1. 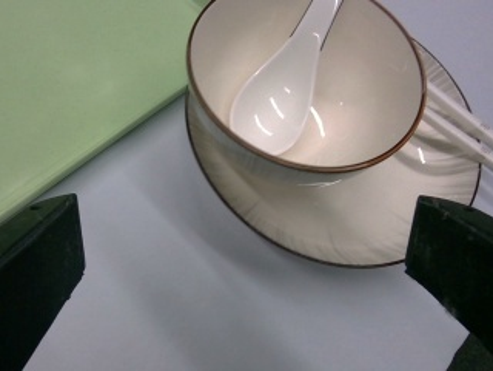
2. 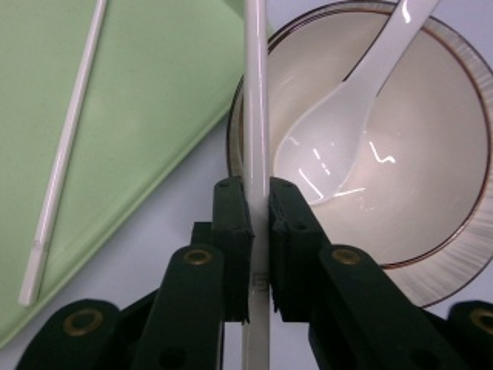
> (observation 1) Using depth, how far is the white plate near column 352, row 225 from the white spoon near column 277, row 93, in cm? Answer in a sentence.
distance from the white plate near column 352, row 225 to the white spoon near column 277, row 93 is roughly 9.0 cm
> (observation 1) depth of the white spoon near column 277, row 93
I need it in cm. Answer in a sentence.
The camera depth at the white spoon near column 277, row 93 is 19.9 cm.
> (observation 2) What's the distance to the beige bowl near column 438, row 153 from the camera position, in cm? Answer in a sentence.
Looking through the camera, the beige bowl near column 438, row 153 is about 18.1 cm away.
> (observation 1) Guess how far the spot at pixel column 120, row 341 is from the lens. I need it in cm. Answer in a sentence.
The camera depth at the spot at pixel column 120, row 341 is 16.7 cm.
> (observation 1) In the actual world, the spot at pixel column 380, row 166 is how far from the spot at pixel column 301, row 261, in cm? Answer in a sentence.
The straight-line distance between the spot at pixel column 380, row 166 and the spot at pixel column 301, row 261 is 8.4 cm.
